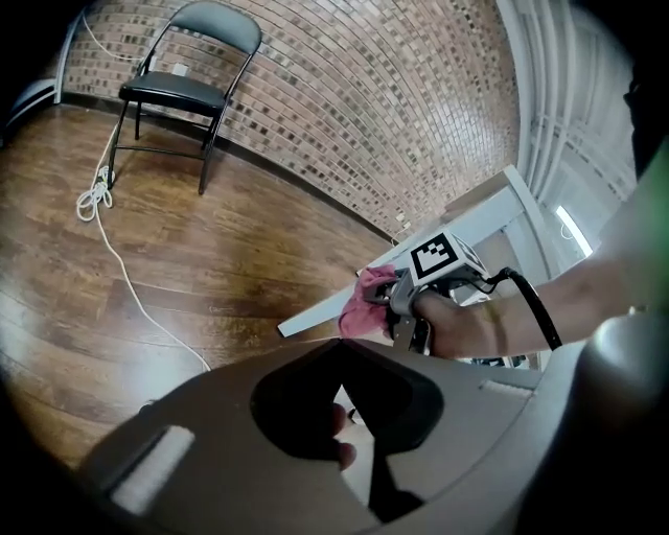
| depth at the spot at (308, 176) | 1175 mm |
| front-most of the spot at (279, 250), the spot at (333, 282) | The spot at (279, 250) |
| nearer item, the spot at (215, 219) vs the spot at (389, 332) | The spot at (389, 332) |
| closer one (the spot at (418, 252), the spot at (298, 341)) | The spot at (418, 252) |
